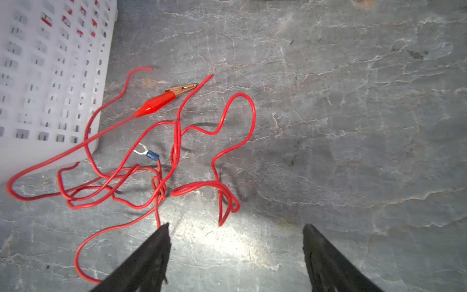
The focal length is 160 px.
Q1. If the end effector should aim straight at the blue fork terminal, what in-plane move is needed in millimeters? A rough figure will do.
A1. 83 millimetres left, 2 millimetres up

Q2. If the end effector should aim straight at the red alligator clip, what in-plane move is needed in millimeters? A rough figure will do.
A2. 77 millimetres left, 45 millimetres up

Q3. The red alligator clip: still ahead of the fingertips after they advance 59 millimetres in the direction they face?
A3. yes

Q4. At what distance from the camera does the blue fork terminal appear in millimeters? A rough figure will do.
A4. 165 millimetres

